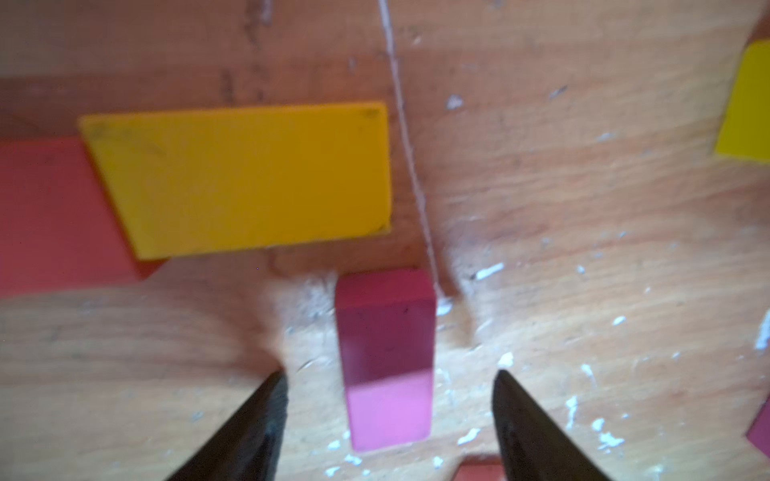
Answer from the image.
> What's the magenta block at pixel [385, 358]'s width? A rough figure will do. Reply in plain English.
The magenta block at pixel [385, 358] measures 3 centimeters across.
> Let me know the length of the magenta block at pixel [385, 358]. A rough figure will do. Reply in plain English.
At its longest, the magenta block at pixel [385, 358] measures roughly 6 centimeters.
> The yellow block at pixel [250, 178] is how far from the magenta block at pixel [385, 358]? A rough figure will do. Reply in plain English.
The segment joining the magenta block at pixel [385, 358] and the yellow block at pixel [250, 178] has a length of 6 centimeters.
